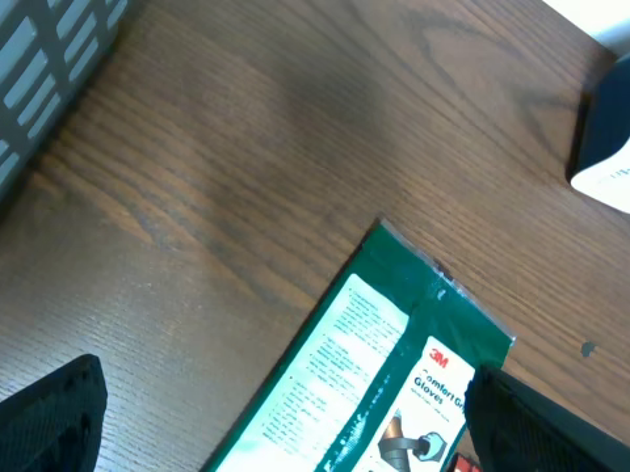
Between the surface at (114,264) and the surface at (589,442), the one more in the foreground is the surface at (589,442).
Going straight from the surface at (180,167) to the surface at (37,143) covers 0.082 m.
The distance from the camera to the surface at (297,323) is 0.283 m.
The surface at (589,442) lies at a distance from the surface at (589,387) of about 0.351 m.
